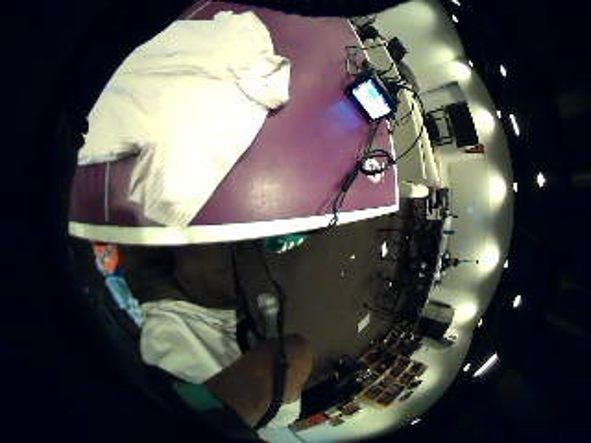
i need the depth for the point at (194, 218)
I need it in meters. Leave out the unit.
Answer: 0.191
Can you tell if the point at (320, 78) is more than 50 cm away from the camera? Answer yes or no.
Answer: no
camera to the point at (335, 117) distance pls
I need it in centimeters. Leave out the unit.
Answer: 33.0
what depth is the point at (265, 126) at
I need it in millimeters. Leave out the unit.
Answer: 244
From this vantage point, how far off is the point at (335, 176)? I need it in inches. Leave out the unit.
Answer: 12.9
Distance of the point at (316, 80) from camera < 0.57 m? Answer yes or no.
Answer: yes
